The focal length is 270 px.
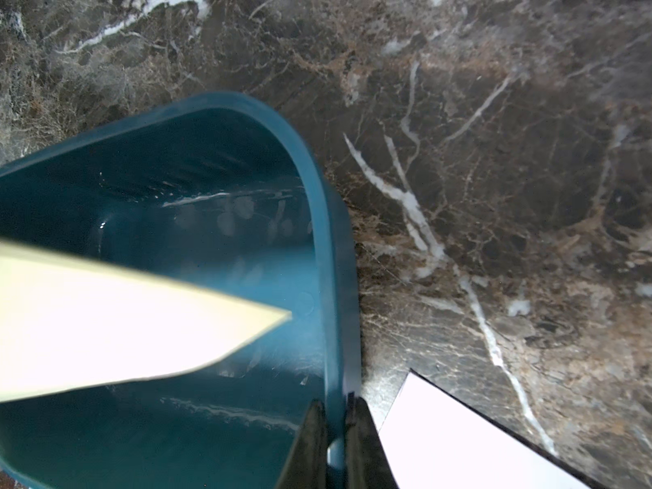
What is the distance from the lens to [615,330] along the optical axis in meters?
0.107

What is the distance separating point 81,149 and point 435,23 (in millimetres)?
174

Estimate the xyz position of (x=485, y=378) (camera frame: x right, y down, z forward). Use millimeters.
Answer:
(75, 58, 124)

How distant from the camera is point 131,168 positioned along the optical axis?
0.149 metres

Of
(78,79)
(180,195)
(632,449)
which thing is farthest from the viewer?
(78,79)

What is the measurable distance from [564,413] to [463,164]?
110 mm

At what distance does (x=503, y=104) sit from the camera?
12.2cm

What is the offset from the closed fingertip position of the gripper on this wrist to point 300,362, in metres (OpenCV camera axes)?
(-0.017, 0.008, 0.056)

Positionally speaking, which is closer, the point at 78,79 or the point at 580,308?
the point at 580,308

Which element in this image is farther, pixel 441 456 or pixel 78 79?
pixel 78 79

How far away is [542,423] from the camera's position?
0.116m

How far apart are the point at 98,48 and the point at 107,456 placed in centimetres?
28.0

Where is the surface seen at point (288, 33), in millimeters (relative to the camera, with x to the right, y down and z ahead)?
(-22, -115, 164)

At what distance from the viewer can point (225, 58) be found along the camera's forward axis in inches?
7.19

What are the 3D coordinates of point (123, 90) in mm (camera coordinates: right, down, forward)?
(-158, -112, 222)

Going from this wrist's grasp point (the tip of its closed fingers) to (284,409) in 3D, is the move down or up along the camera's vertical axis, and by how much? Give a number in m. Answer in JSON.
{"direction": "down", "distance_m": 0.034}

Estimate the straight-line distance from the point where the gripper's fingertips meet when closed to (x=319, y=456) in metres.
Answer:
0.030

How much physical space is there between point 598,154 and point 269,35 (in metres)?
0.177

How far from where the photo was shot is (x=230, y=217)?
0.168m

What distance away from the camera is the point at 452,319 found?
5.11 inches

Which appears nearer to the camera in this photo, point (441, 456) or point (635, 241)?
point (635, 241)

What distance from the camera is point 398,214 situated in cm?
14.0

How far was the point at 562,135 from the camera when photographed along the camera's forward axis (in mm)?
114

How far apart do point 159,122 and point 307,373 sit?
12.8cm

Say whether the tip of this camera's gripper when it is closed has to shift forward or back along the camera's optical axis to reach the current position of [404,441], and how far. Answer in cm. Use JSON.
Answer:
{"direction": "forward", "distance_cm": 4.5}

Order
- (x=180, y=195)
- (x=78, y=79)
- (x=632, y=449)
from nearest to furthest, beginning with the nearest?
1. (x=632, y=449)
2. (x=180, y=195)
3. (x=78, y=79)

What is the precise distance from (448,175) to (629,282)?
0.264 feet
